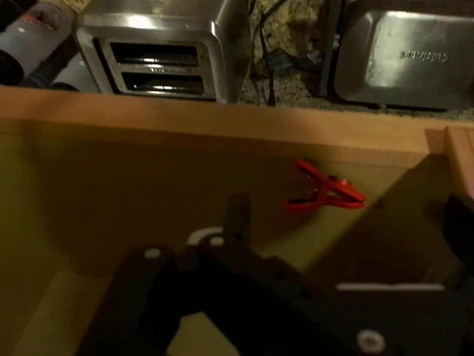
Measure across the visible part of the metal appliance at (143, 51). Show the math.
True size ≈ 29.3 cm
Opposite edges: (81, 51), (249, 51)
Apparent size = 249 - 81 = 168 px
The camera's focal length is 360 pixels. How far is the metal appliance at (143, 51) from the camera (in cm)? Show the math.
Depth = focal length · true size / apparent size = 360 · 29.3 / 168 = 62.8 cm
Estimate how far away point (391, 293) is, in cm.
9.5
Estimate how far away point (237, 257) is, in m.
0.107
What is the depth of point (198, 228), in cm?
38.0
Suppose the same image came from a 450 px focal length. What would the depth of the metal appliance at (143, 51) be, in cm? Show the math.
Depth = focal length · true size / apparent size = 450 · 29.3 / 168 = 78.5 cm
